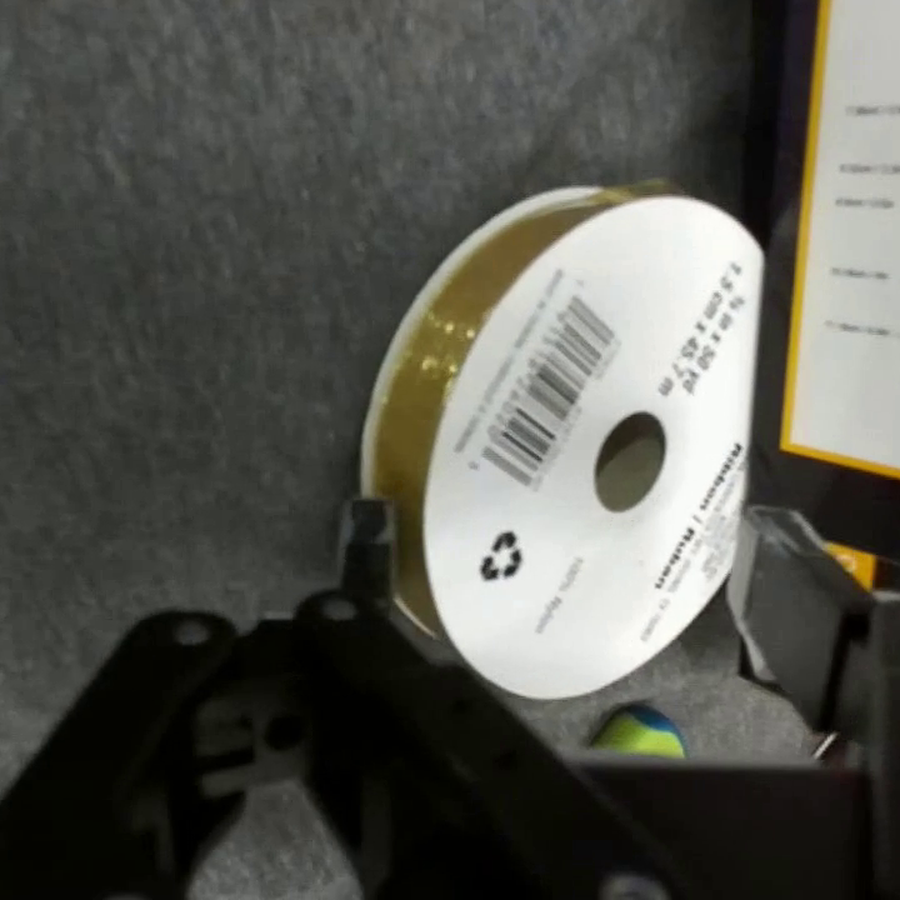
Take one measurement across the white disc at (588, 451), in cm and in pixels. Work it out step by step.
Physical span ≈ 9.5 cm
Endpoints: (565, 695), (612, 208)
Apparent span = sqrt((612 - 565)^2 + (695 - 208)^2) = 489 px
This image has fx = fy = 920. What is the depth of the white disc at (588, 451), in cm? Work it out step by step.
Distance from the camera = focal length * physical span / apparent span = 920 * 9.5 / 489 = 17.9 cm
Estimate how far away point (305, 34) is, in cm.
13.8
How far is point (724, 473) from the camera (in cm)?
19.3
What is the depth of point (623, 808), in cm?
8.6
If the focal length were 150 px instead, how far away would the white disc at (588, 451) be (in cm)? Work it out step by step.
Distance from the camera = focal length * physical span / apparent span = 150 * 9.5 / 489 = 2.9 cm
